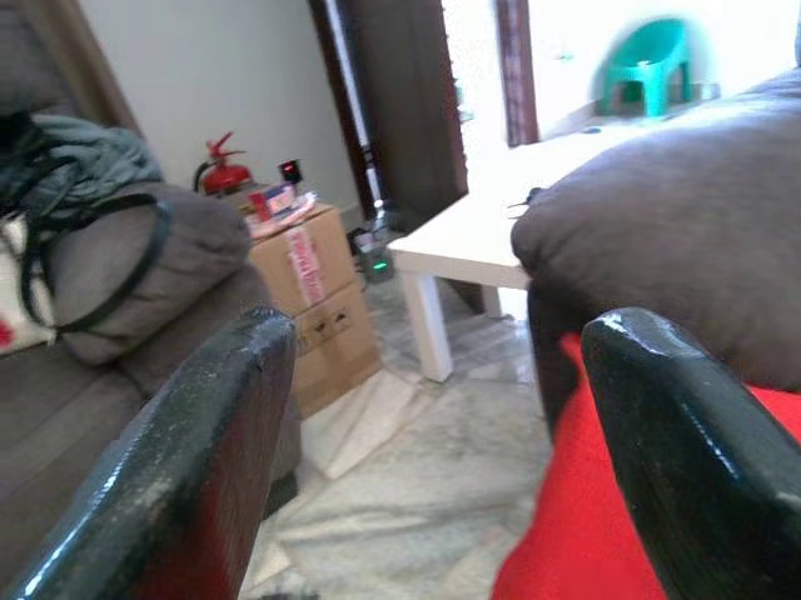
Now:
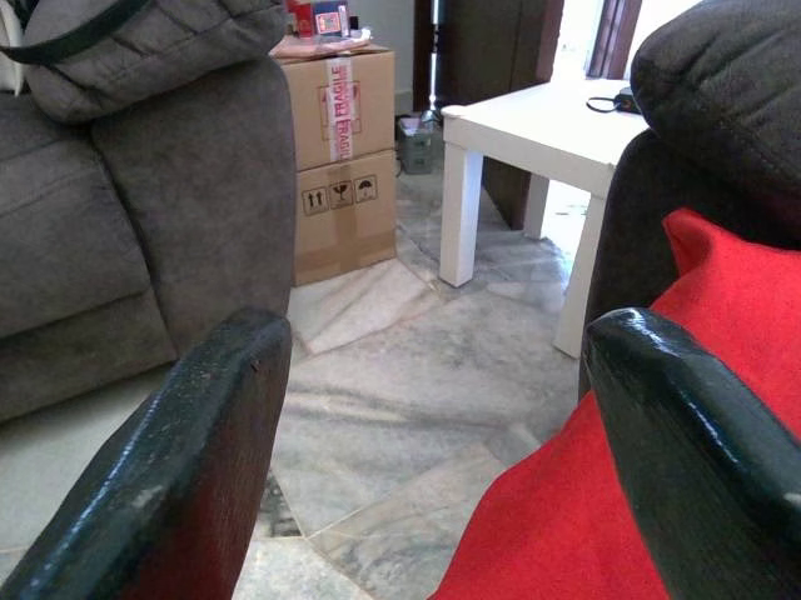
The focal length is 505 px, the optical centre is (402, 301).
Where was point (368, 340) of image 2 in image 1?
[378, 453]
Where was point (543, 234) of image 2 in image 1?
[504, 312]
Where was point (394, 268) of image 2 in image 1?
[384, 378]
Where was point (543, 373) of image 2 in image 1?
[534, 443]
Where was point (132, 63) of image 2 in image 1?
[146, 309]
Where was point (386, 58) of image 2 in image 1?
[331, 215]
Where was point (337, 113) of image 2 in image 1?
[302, 268]
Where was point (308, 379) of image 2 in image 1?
[334, 504]
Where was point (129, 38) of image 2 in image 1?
[142, 293]
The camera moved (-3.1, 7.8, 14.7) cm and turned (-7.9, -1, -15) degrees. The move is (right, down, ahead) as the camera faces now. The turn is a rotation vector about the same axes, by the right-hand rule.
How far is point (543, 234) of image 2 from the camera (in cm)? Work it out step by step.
In image 1: (504, 312)
Lens distortion: small
With the camera's turn undone = (504, 312) rotated by (7.9, 1, 15) degrees = (516, 270)
Shift in y = 270 - 234 = 36 px
Pixels from centre = 270 - 301 = -31 px
Depth = (focal length × move down - pixels from centre × move ahead) / shift = (505 × 7.8 - (-31) × 14.7) / 36 = (3939 - (-455.7)) / 36 = 4394.7 / 36 = 122.1 cm
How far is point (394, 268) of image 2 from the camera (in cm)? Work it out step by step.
In image 1: (384, 378)
Lens distortion: small
With the camera's turn undone = (384, 378) rotated by (7.9, 1, 15) degrees = (383, 303)
Shift in y = 303 - 268 = 35 px
Pixels from centre = 303 - 301 = 2 px
Depth = (focal length × move down - pixels from centre × move ahead) / shift = (505 × 7.8 - 2 × 14.7) / 35 = (3939 - 29.4) / 35 = 3909.6 / 35 = 111.7 cm
